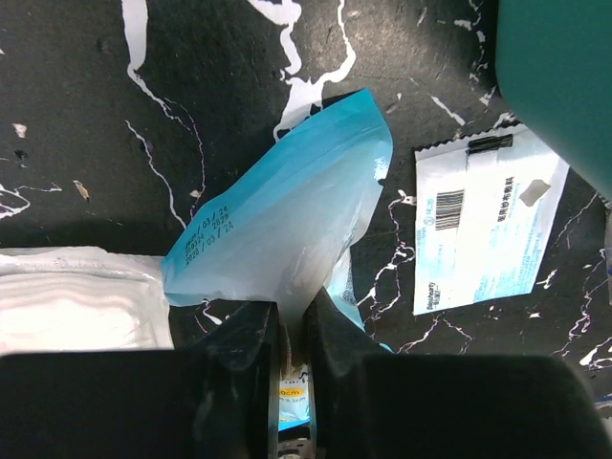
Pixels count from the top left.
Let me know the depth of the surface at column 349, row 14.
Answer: 0.10 metres
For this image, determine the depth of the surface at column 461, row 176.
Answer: 0.14 metres
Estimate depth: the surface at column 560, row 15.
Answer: 0.07 metres
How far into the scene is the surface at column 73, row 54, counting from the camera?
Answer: 0.10 metres
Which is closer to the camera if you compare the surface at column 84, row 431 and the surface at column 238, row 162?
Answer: The surface at column 84, row 431
